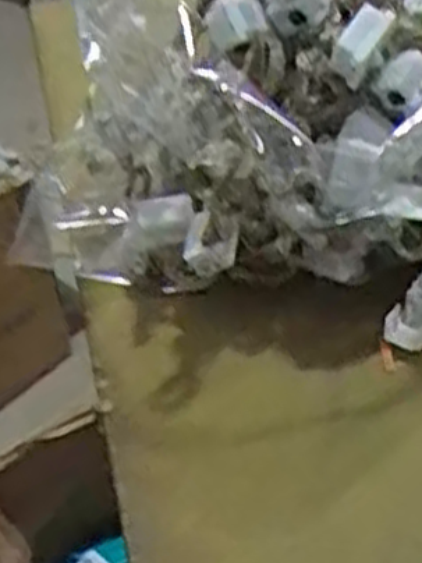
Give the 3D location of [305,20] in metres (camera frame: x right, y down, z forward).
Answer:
(0.038, -0.103, 0.409)

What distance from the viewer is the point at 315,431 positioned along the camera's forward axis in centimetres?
40.0

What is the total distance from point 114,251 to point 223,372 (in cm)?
8.9

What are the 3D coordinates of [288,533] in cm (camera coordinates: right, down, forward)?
(2.8, 9.2, 36.0)

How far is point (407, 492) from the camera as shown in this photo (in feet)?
1.209

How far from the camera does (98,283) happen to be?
47.7 centimetres

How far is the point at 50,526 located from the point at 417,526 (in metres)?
0.727

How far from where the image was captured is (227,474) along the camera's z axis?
1.270 ft

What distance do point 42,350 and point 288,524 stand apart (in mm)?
1021

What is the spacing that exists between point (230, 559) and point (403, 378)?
4.44 inches

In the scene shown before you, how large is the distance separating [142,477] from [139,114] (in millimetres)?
164

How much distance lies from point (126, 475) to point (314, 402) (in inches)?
3.26

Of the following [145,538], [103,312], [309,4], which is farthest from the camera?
[103,312]

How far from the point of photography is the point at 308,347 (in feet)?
1.411

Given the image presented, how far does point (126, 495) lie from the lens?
0.383 metres

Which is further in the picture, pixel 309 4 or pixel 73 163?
pixel 73 163

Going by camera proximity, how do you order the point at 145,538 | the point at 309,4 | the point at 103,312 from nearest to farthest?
the point at 145,538, the point at 309,4, the point at 103,312

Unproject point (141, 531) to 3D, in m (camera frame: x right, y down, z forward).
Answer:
(-0.026, 0.093, 0.371)

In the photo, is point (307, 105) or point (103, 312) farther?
point (103, 312)

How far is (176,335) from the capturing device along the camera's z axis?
17.37 inches

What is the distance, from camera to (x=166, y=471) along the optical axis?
39.1cm

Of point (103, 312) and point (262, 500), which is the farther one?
point (103, 312)

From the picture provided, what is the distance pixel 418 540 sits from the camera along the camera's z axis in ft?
1.152
